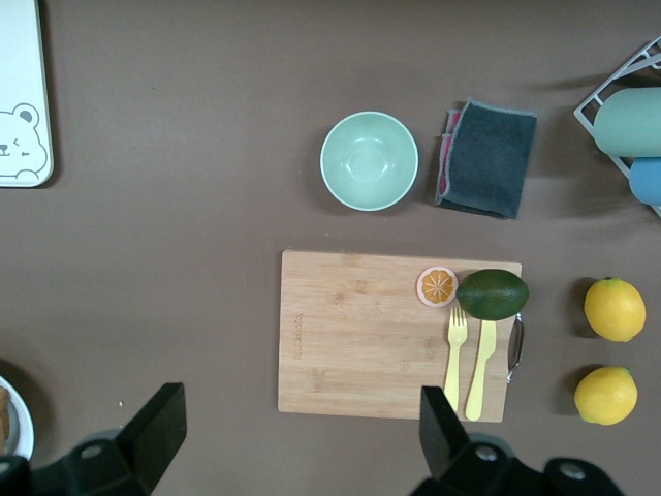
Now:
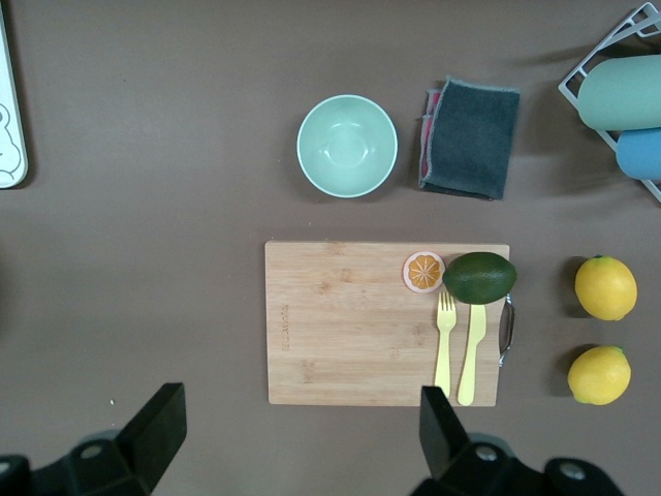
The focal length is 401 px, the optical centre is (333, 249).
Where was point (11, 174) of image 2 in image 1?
[37, 173]
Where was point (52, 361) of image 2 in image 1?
[63, 360]
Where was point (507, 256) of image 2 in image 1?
[519, 274]
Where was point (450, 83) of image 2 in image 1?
[470, 104]
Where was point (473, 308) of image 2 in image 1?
[484, 324]
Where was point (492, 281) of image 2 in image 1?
[505, 298]
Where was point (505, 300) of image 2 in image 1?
[516, 317]
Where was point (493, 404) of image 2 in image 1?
[500, 420]
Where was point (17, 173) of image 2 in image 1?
[42, 172]
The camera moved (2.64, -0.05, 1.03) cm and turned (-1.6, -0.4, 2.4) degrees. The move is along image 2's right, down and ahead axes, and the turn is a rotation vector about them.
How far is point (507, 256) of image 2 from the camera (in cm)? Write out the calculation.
Match in image 1: (519, 274)
Lens distortion: small
Corrected for the turn = (519, 274) rotated by (1.6, 0.4, -2.4) degrees = (523, 255)
Shift in x = 523 − 507 = 16 px
Pixels from centre = 523 − 333 = 190 px
Depth = (focal length × move right − pixels from centre × move ahead) ÷ shift = (401 × 2.64 − 190 × 1.03) ÷ 16 = (1058.64 − 195.7) ÷ 16 = 862.94 ÷ 16 = 53.9 cm
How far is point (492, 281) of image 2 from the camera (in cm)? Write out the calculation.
Match in image 1: (505, 298)
Lens distortion: small
Corrected for the turn = (505, 298) rotated by (1.6, 0.4, -2.4) degrees = (510, 280)
Shift in x = 510 − 492 = 18 px
Pixels from centre = 510 − 333 = 177 px
Depth = (focal length × move right − pixels from centre × move ahead) ÷ shift = (401 × 2.64 − 177 × 1.03) ÷ 18 = (1058.64 − 182.31) ÷ 18 = 876.33 ÷ 18 = 48.7 cm
